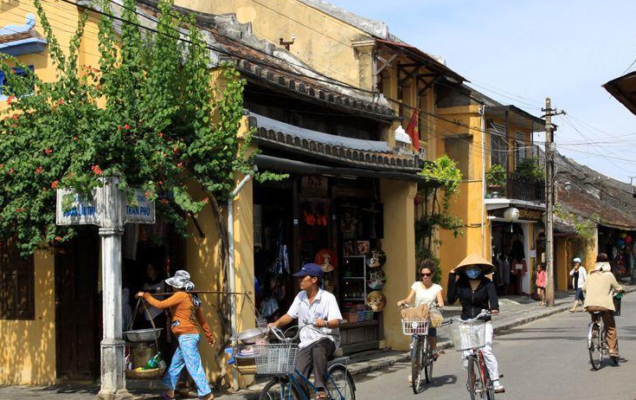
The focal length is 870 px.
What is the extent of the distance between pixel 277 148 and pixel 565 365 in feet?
20.5

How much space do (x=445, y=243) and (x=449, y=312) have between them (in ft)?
18.1

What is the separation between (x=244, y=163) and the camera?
12.6m

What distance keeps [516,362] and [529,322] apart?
10.3m

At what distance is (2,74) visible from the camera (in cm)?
1449

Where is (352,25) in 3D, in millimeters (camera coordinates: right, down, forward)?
(929, -4671, 23305)

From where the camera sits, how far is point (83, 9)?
13626 millimetres

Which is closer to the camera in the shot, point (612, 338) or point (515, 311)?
point (612, 338)

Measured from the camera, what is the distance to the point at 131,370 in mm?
11725

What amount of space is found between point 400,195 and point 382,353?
3.22 meters

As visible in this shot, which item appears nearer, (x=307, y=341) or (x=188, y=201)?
(x=307, y=341)

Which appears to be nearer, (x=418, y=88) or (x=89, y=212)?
(x=89, y=212)

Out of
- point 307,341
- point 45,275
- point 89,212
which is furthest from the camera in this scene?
point 45,275

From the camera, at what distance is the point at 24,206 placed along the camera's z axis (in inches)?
473

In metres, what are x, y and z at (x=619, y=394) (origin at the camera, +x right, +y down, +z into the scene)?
(4.07, 2.62, 11.59)

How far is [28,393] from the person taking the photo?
13.2 m

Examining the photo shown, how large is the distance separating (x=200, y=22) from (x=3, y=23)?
4.71m

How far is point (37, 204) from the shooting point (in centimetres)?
1195

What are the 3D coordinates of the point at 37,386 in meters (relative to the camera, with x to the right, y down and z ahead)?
(-4.47, 2.97, 13.90)

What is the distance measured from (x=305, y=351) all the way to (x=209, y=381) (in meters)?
4.50

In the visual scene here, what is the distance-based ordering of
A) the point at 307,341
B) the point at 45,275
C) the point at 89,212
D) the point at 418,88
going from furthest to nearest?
the point at 418,88
the point at 45,275
the point at 89,212
the point at 307,341

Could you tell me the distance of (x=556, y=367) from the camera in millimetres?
14696

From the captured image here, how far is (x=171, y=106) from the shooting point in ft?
39.0
